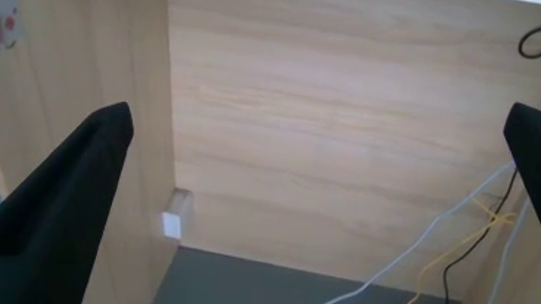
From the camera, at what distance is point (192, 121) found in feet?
3.232

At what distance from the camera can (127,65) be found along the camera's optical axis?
745 millimetres

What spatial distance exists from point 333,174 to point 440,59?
1.059 feet

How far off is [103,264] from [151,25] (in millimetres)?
404

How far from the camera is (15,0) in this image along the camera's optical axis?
1.613ft

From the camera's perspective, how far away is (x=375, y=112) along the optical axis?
898 millimetres

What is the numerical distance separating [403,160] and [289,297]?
432 mm

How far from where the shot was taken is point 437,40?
2.606 ft

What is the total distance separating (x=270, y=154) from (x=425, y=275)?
1.530 ft

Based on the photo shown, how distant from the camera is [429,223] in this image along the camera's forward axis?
1.027m

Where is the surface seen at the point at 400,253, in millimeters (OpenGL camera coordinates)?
(295, -233, -1107)

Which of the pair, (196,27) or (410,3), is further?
(196,27)

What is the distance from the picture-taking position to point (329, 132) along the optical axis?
3.088 feet

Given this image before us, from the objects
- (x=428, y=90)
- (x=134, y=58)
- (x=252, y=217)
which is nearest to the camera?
(x=134, y=58)

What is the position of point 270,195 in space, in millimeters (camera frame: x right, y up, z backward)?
(-3, -97, -1070)

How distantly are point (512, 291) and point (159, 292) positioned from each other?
2.474ft

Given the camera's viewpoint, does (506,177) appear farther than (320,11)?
Yes

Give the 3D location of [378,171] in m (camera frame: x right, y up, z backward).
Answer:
(0.217, -0.041, -0.981)

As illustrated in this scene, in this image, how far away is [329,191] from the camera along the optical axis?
103.4 cm

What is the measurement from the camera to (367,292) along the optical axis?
114.3cm

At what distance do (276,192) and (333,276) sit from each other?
0.281 m

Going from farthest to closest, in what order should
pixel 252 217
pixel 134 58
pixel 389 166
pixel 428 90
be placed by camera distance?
pixel 252 217 → pixel 389 166 → pixel 428 90 → pixel 134 58

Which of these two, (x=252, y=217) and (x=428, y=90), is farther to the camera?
(x=252, y=217)
